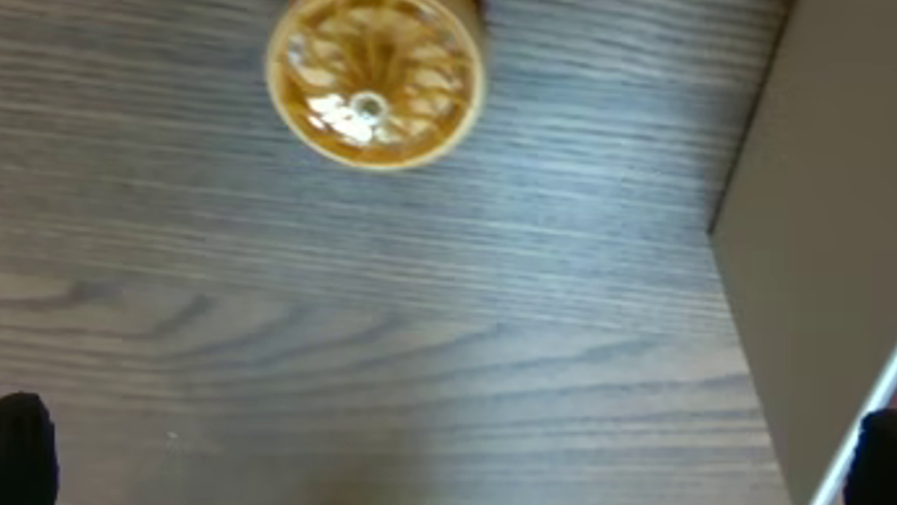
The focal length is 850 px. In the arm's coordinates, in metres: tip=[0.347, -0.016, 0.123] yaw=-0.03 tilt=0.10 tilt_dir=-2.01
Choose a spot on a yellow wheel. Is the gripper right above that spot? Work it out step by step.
Yellow wheel: at (378, 42)
Going straight down, the gripper lands at: (476, 33)
Error right in the image: about -0.021 m
Error up in the image: about -0.003 m
Image right, in the arm's axes = (cos(yaw), sin(yaw)) = (cos(-0.03), sin(-0.03)) = (1.000, -0.030)
Image up, in the arm's axes = (-sin(yaw), cos(yaw)) = (0.030, 1.000)
Move = error right * image right + error up * image up = -0.021 * (1.000, -0.030) + (-0.003) * (0.030, 1.000) = (-0.021, -0.002) m
Target = tip + move = (0.347, -0.016) + (-0.021, -0.002) = (0.326, -0.018) m
Distance to move = sqrt((-0.021)^2 + (-0.002)^2) = 0.021 m
Lined up (within 0.02 m)? 0.021 >= 0.02, so no
